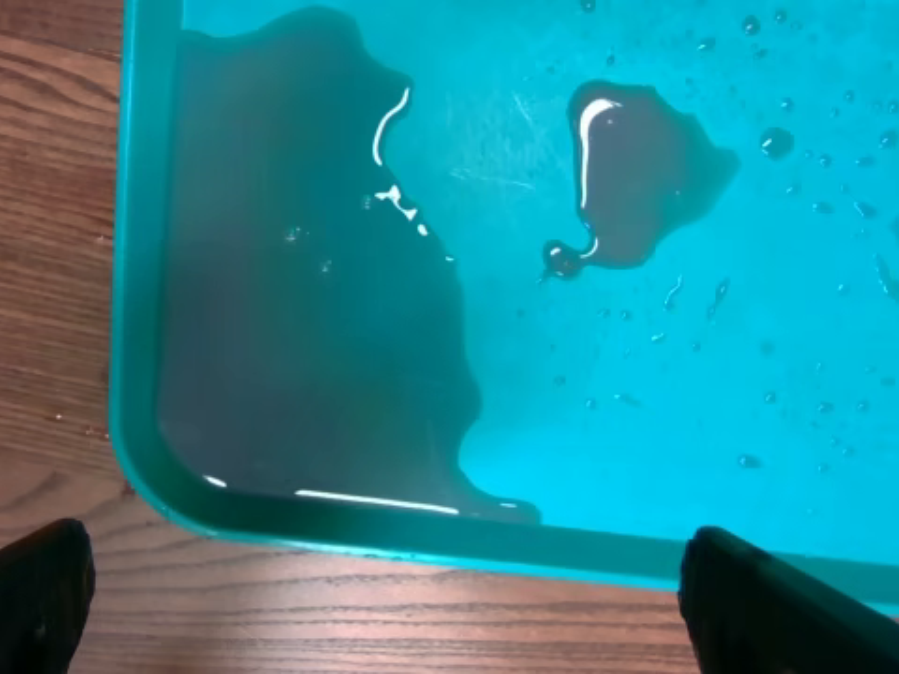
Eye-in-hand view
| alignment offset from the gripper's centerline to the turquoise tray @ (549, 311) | 6.3cm to the right and 2.2cm down |
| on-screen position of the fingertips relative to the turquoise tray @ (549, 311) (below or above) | below |
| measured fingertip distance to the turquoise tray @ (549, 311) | 15.9cm |
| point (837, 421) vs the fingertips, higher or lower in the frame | higher |
